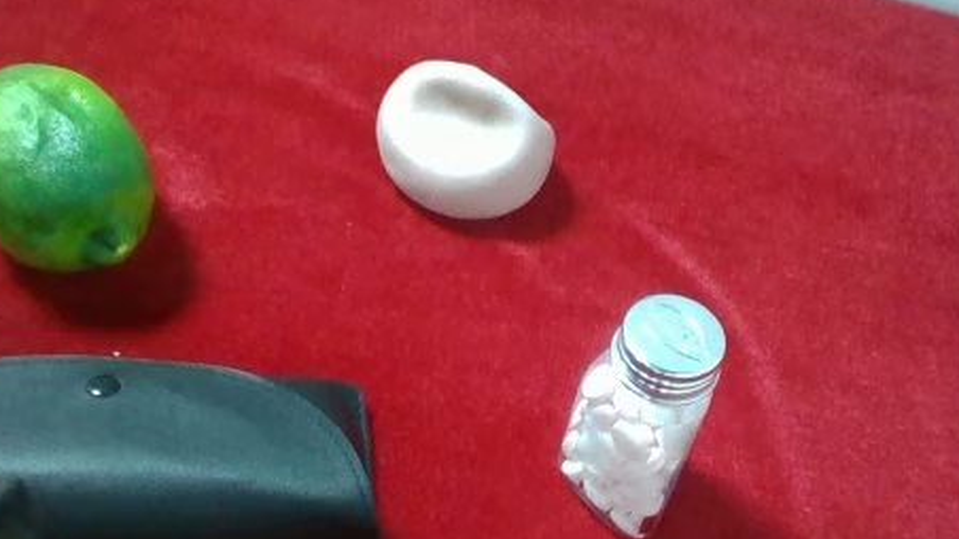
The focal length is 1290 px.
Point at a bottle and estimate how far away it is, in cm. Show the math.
Pixel: (643, 393)
Endpoints: (582, 384), (697, 434)
Span in pixels = sqrt((697 - 582)^2 + (434 - 384)^2) = 125 px
True span: about 3.9 cm
Distance from the camera = focal length * true span / span in pixels = 1290 * 3.9 / 125 = 40.2 cm
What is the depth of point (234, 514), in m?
0.38
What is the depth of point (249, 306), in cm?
47.2
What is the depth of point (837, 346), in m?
0.49
